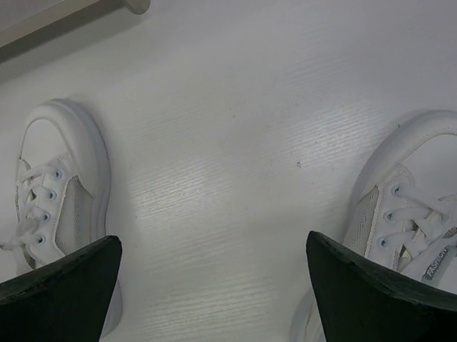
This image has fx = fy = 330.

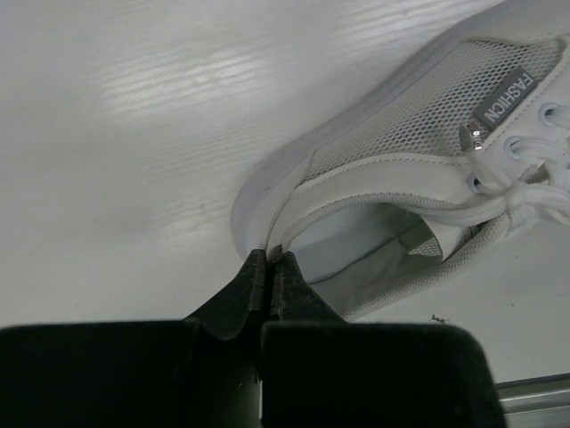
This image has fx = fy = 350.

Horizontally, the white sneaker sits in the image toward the right.
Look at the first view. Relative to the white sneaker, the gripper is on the right.
